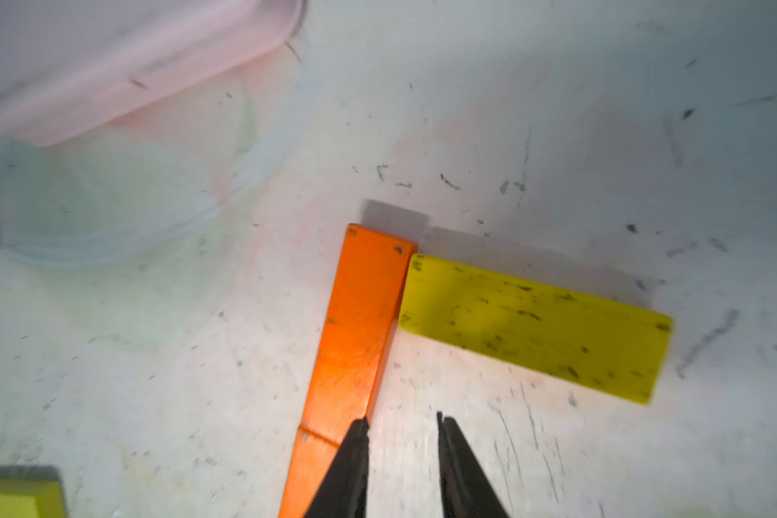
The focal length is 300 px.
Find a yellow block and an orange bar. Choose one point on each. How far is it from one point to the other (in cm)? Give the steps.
Yellow block: pixel (593, 341), depth ≈ 10.4 cm
Orange bar: pixel (375, 254), depth ≈ 12.4 cm
Difference in the image plane ≈ 8.1 cm
Depth difference = 12.4 - 10.4 = 2.0 cm
Straight-line distance = sqrt(difference in the image plane^2 + depth difference^2) = sqrt(8.1^2 + 2.0^2) = 8.3 cm
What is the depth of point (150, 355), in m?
0.184
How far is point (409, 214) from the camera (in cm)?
13.4
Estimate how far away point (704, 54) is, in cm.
10.2
